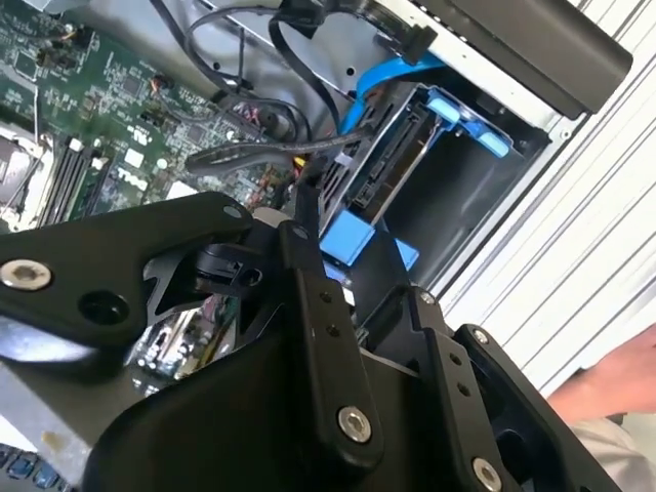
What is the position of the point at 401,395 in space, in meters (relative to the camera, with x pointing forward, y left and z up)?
(0.088, -0.016, -0.033)

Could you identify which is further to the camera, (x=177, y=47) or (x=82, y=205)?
(x=82, y=205)

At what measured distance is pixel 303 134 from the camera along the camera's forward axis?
0.34 meters

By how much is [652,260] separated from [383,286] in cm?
39.0

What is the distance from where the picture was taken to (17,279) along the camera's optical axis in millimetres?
62

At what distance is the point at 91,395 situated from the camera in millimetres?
63

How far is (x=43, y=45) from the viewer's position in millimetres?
304

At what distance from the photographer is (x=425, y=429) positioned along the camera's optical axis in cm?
8.2

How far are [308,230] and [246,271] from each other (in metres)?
0.02

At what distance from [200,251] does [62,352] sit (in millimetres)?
44

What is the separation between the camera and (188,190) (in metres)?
0.34

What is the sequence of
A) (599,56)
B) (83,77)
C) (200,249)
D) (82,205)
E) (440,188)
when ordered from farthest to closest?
(82,205) → (83,77) → (440,188) → (599,56) → (200,249)

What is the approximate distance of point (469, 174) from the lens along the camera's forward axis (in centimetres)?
25.8

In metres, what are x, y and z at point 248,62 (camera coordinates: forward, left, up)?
(0.319, 0.062, 0.144)

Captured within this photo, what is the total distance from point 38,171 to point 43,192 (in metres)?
0.02

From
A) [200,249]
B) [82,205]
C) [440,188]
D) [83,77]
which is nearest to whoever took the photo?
[200,249]

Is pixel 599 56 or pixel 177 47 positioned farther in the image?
pixel 177 47

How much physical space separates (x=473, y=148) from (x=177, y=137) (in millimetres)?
230

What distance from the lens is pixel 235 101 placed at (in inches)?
12.44

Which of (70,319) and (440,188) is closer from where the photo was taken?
(70,319)

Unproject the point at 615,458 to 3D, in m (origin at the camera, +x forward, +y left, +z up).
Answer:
(0.669, -0.481, -0.357)

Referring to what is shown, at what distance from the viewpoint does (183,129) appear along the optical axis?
12.99 inches

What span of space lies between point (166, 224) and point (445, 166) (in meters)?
0.24
